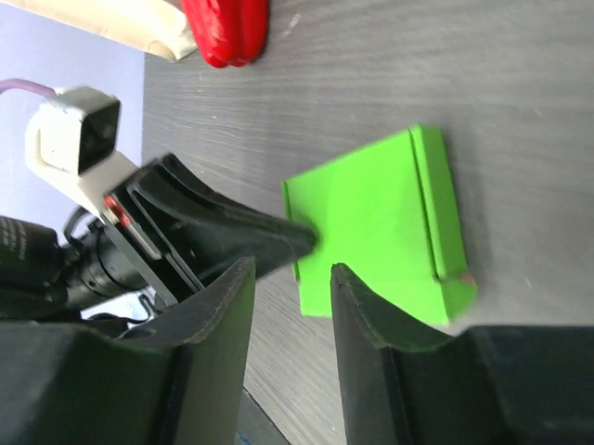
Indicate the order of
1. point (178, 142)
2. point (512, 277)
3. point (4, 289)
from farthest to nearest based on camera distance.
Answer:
point (178, 142)
point (4, 289)
point (512, 277)

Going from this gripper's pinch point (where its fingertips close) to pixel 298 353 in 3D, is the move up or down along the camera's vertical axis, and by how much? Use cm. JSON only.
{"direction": "down", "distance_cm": 10.0}

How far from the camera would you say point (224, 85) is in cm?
40.3

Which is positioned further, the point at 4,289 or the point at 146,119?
the point at 146,119

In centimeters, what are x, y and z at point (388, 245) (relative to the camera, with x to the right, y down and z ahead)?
(5.1, 1.3, 20.6)

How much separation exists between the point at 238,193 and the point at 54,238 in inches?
7.17

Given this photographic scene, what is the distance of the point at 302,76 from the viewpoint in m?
0.299

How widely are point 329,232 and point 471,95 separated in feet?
0.383

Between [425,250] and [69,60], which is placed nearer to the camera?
[425,250]

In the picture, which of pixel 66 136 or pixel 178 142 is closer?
pixel 66 136

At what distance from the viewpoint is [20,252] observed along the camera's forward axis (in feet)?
0.728

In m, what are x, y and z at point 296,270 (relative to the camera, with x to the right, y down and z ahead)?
(-0.001, 0.036, 0.276)

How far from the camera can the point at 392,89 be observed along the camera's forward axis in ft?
0.758

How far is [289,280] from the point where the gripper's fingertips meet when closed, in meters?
0.183

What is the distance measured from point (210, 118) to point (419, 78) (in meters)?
0.285

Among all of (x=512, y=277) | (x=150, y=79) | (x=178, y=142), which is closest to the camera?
(x=512, y=277)

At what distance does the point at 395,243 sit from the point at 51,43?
67.1 centimetres

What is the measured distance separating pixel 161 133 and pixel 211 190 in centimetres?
36.6

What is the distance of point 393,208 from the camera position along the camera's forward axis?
7.99 inches

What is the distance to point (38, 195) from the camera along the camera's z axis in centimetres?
64.4

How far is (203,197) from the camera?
9.72 inches

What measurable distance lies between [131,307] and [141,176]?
1.833ft

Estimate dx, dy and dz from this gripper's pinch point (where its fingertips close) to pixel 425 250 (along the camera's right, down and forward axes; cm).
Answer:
(6.8, -0.3, 3.8)

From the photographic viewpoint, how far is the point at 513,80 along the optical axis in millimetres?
176

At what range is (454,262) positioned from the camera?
188 millimetres

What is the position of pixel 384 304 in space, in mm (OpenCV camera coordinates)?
(23, 22, 96)

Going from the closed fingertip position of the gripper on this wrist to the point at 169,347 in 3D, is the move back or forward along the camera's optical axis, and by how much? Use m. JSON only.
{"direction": "back", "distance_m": 0.097}
